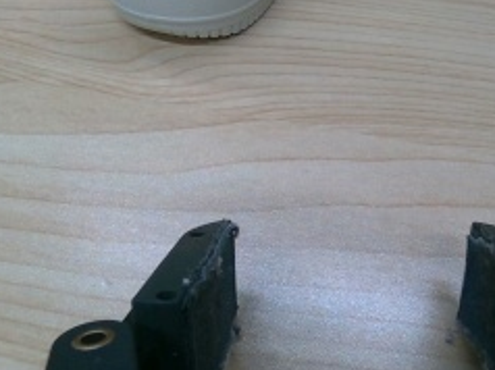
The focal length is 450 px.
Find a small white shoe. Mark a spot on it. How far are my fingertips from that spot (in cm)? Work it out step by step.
Where the fingertips would meet: pixel (349, 267), depth ≈ 11.2 cm
Small white shoe: pixel (198, 15), depth ≈ 14.9 cm
Forward = object depth − fingertip depth = 14.9 − 11.2 = 3.7 cm
Right of the fingertips ≈ -4.7 cm
Down from the fingertips ≈ -8.1 cm
Straight-line distance = √(forward² + right² + down²) = √(3.7² + (-4.7)² + (-8.1)²) = 10.1 cm
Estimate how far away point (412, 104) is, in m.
0.14
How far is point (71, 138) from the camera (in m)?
0.14
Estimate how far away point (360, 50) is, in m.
0.16
